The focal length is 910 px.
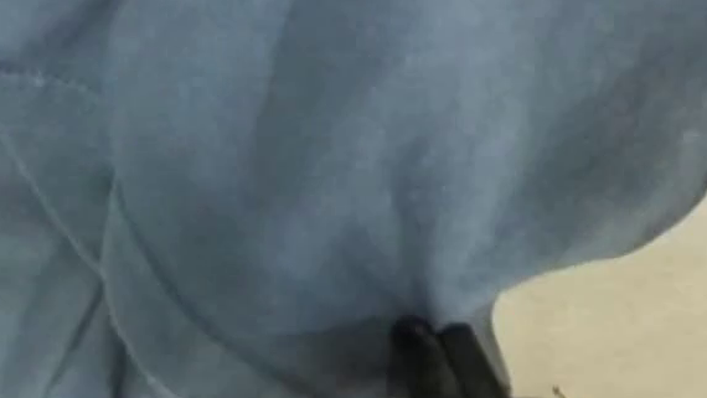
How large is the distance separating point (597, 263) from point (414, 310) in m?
0.125

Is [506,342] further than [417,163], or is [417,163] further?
[506,342]

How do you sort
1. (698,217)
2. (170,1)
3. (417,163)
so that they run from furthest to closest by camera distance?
(698,217), (170,1), (417,163)

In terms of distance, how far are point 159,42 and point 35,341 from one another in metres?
0.089

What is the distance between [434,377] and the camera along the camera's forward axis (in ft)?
0.470

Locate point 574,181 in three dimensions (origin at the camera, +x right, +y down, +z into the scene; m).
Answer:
(0.043, -0.003, 0.187)

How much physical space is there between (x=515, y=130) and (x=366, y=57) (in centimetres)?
3.2

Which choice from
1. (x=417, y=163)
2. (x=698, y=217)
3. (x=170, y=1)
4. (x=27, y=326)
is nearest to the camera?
(x=417, y=163)

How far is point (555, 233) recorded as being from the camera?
0.616 feet

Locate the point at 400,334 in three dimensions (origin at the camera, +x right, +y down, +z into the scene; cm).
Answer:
(0.8, 2.4, 16.2)

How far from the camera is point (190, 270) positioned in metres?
0.190

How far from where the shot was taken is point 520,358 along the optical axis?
11.50 inches

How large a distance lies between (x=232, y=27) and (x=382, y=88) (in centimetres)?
3.9

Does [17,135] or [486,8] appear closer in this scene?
[486,8]

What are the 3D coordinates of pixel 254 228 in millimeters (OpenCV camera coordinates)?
(-20, 6, 186)

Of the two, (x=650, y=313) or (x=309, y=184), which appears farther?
(x=650, y=313)

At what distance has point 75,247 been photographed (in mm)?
224

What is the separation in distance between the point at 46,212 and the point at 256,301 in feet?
0.230

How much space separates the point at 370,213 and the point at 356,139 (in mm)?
15

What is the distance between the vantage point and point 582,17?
186 mm

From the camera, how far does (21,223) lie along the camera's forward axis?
0.222m

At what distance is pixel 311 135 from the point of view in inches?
7.22

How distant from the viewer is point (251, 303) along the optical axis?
7.29 inches
